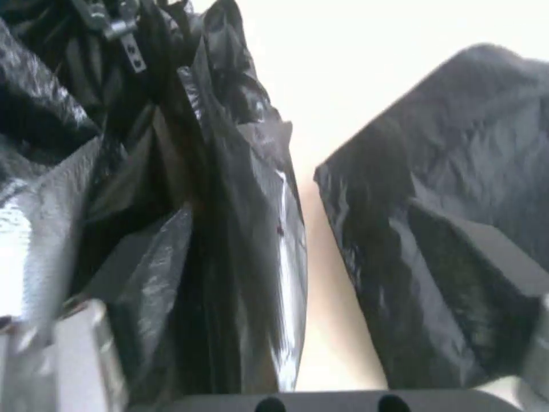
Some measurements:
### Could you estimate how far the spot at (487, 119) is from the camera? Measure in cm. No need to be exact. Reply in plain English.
The spot at (487, 119) sits 35 cm from the camera.

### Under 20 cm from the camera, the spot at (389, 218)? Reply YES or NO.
NO

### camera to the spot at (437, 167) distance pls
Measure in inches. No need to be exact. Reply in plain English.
Measured from the camera, the spot at (437, 167) is 14 in away.

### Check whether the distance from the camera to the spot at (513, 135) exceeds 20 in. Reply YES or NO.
NO

